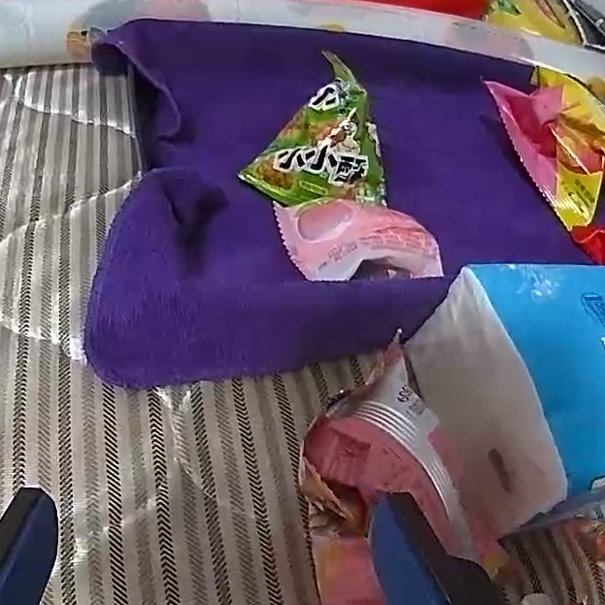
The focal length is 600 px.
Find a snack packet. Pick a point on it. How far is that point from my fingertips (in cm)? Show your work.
Where the fingertips would meet: at (213, 500), depth: about 13.1 cm
Snack packet: at (324, 152), depth: about 24.9 cm
Forward = object depth - fingertip depth = 24.9 - 13.1 = 11.8 cm
Right of the fingertips: about 4.9 cm
Down from the fingertips: about -11.9 cm
Straight-line distance = sqrt(forward^2 + right^2 + down^2) = sqrt(11.8^2 + 4.9^2 + (-11.9)^2) = 17.5 cm
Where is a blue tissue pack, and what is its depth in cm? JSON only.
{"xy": [572, 385], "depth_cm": 16.1}
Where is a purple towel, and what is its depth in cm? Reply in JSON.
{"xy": [200, 293], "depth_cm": 19.0}
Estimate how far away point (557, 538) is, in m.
0.19
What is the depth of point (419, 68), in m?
0.34
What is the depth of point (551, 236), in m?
0.29
